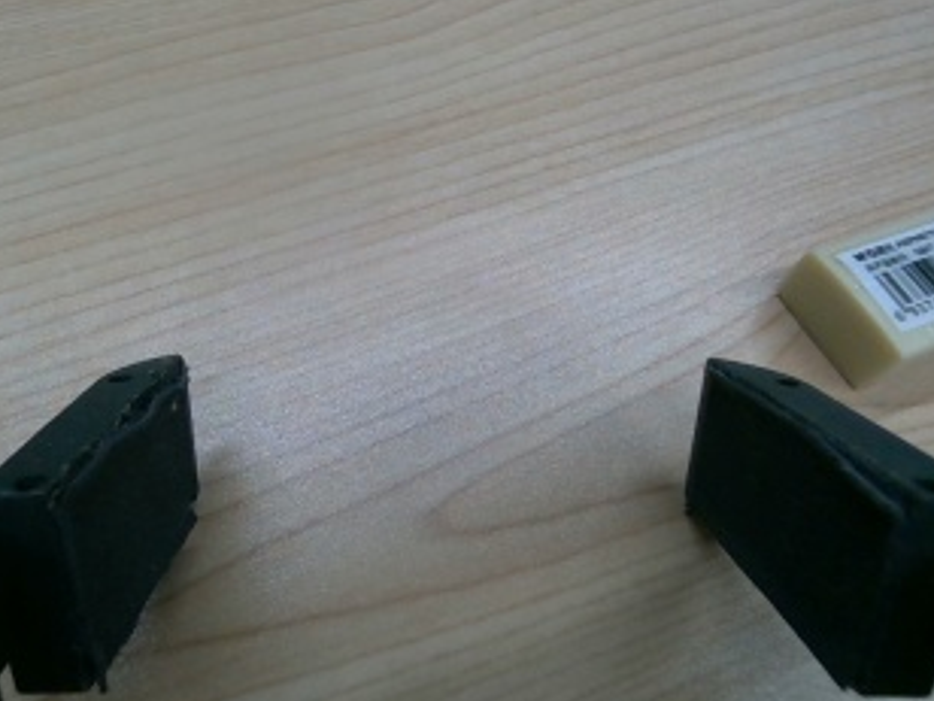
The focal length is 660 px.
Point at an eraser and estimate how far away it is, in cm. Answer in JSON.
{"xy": [902, 298], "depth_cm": 10.5}
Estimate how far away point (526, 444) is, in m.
0.107
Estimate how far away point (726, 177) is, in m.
0.136
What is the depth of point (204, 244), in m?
0.127
